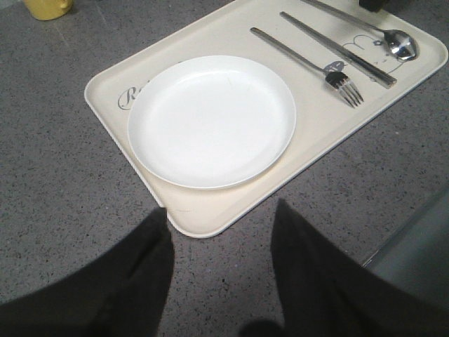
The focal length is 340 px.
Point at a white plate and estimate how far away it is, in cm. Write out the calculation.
Position in the image: (212, 121)
Edges: (128, 122), (295, 122)
Span in the image = 295 - 128 = 167 px
Physical span ≈ 18.2 cm
Depth = focal length * physical span / span in the image = 340 * 18.2 / 167 = 37.1 cm
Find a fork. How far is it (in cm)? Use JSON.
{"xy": [337, 80], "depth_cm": 38.5}
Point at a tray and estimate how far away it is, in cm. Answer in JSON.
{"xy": [200, 213], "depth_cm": 33.0}
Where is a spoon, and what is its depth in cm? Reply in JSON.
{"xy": [403, 45], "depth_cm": 41.8}
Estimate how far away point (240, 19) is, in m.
0.489
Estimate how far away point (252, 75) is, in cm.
41.2
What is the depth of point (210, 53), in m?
0.457
